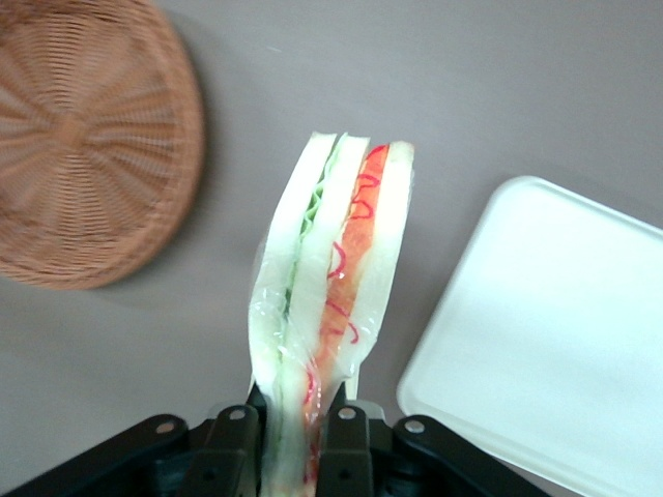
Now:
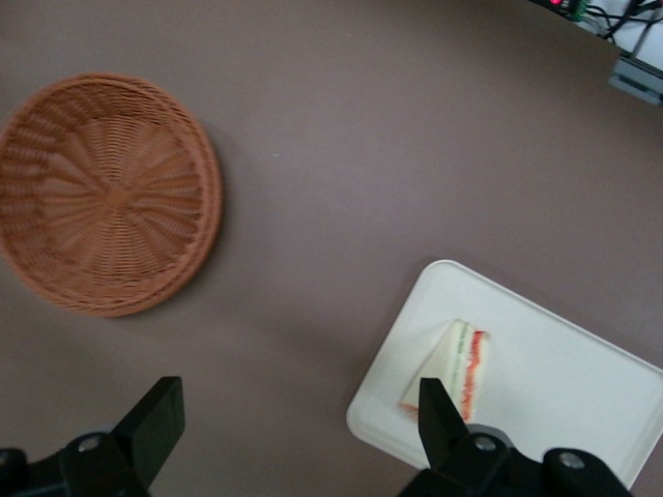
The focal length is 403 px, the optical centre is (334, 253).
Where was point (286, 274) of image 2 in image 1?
hidden
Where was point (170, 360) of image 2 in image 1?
[171, 336]
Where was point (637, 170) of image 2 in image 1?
out of view
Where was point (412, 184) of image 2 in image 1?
[473, 70]
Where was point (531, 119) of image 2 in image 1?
out of view
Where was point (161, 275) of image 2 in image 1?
[141, 231]
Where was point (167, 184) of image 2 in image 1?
[132, 107]
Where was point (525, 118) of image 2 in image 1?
out of view
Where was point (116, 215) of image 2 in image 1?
[74, 157]
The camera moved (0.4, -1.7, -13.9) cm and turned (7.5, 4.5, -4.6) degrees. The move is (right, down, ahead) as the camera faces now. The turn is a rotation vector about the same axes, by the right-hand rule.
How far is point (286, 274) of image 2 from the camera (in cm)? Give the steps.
Match in image 1: hidden, so can't triangulate
Depth by eye ≈ 53.3 cm
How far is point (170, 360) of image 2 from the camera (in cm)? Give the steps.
Match in image 1: (171, 336)
Lens distortion: small
With the camera's turn undone = (171, 336) rotated by (-7.5, -4.5, 4.6) degrees = (117, 381)
Parallax in x = 117 - 170 = -53 px
Pixels from centre = 117 - 334 = -217 px
Depth = (focal length * move right - pixels from centre * move ahead) / parallax = (403 * 0.4 - (-217) * (-13.9)) / (-53) = (161.2 - 3016.3) / (-53) = -2855.1 / (-53) = 53.9 cm
